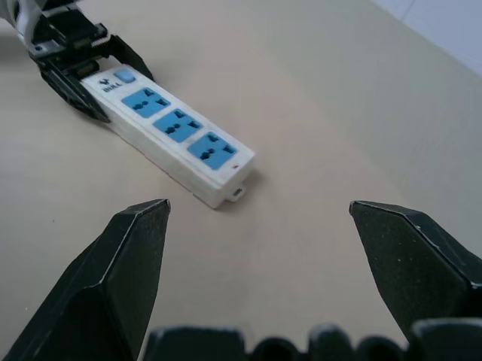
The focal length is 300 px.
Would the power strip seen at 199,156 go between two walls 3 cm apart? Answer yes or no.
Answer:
No.
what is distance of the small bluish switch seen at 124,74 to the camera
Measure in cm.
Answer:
Around 30.0 cm.
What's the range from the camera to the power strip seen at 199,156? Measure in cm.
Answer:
It's about 25.8 cm away.
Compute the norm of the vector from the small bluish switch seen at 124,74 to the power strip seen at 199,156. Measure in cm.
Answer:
roughly 12.6 cm
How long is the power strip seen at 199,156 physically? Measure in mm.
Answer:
189 mm or so.
